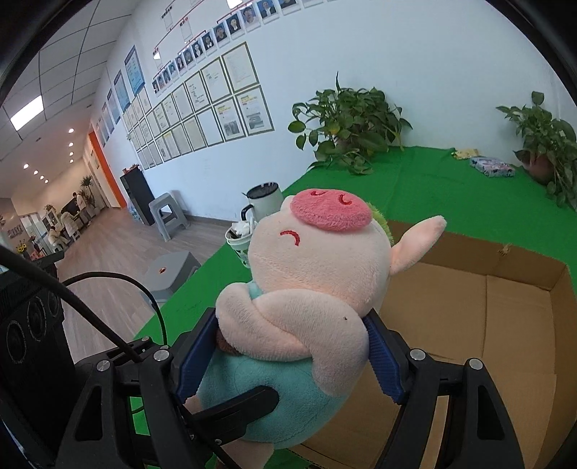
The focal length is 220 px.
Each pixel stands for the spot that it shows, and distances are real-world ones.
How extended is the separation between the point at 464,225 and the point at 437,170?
0.336 meters

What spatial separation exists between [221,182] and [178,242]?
103.4 centimetres

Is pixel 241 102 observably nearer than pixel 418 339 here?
No

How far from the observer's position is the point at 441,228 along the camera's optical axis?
0.372ft

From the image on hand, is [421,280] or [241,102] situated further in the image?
[241,102]

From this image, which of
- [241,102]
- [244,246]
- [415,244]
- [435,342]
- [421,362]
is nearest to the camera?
[421,362]

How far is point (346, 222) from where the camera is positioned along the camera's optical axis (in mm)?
110

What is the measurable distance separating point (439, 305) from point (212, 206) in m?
2.323

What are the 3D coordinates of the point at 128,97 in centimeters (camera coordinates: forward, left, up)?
(181.1, 215.0, 205.0)

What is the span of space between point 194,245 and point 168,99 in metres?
1.596

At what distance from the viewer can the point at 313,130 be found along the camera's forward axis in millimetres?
873

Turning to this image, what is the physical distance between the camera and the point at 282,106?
112.0 centimetres

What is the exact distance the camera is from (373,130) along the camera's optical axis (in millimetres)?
737

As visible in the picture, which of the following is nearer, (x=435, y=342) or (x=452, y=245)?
(x=435, y=342)

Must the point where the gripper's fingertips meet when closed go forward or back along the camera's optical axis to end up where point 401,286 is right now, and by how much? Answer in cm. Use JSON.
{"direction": "forward", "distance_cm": 20.7}

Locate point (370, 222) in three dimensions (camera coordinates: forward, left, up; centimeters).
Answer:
(11.6, -4.5, 1.6)

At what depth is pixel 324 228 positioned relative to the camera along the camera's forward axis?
11.1cm

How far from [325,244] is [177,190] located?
9.647 feet

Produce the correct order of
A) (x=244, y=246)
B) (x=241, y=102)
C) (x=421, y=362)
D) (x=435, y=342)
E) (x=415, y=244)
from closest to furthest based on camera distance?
1. (x=421, y=362)
2. (x=415, y=244)
3. (x=435, y=342)
4. (x=244, y=246)
5. (x=241, y=102)

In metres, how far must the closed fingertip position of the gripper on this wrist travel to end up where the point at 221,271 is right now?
0.407

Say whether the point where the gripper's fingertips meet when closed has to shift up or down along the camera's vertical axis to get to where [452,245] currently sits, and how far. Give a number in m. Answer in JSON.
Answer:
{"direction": "up", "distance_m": 0.045}

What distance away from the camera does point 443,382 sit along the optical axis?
0.190 feet

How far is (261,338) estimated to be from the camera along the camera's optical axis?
0.090 metres

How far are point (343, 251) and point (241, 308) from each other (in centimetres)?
5.5

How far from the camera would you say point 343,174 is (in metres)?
0.751

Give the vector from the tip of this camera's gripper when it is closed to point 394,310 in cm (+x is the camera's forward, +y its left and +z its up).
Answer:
(17.8, -16.2, -5.7)

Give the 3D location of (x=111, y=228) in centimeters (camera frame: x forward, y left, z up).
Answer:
(404.9, 428.5, 52.4)
